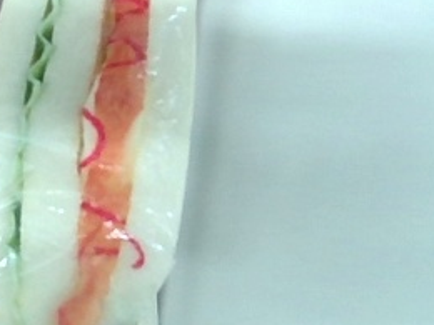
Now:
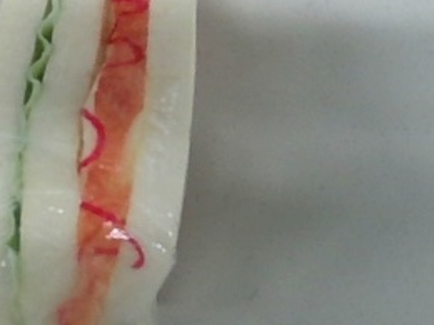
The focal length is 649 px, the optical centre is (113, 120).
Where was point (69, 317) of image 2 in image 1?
moved
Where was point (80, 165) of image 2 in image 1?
moved
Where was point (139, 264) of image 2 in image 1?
moved
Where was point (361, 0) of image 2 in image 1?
out of view
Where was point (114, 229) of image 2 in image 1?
moved
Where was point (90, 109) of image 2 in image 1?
moved
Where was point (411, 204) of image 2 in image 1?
out of view
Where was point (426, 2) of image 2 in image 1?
out of view
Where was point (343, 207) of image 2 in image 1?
out of view
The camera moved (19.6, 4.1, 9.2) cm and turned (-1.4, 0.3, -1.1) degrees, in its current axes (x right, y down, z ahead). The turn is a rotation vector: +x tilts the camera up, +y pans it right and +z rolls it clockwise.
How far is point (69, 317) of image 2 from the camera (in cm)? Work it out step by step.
Match in image 1: it moved, so can't triangulate
Estimated depth ~ 12.4 cm
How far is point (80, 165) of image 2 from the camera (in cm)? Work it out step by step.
Match in image 1: it moved, so can't triangulate
Estimated depth ~ 13.6 cm
